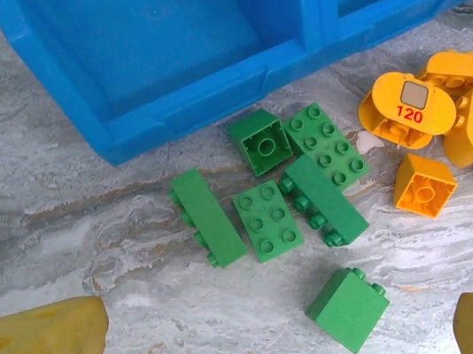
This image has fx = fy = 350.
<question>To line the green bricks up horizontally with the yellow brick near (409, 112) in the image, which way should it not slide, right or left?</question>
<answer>Left</answer>
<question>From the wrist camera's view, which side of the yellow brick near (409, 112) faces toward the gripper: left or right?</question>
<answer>Left</answer>
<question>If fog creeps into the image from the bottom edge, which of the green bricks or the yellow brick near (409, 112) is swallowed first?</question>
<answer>The green bricks</answer>
